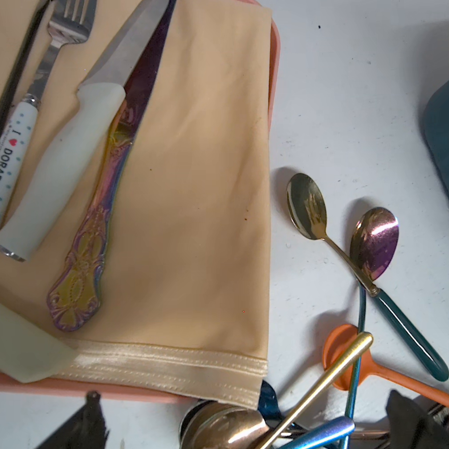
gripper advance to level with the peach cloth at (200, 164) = 13.9 centimeters.
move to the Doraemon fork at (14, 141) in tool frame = 12.7 centimeters to the left; 5.9 centimeters up; 10.8 centimeters forward.
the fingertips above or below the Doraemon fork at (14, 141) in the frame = Below.
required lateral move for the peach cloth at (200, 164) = Left.
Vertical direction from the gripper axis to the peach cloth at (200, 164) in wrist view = Up.
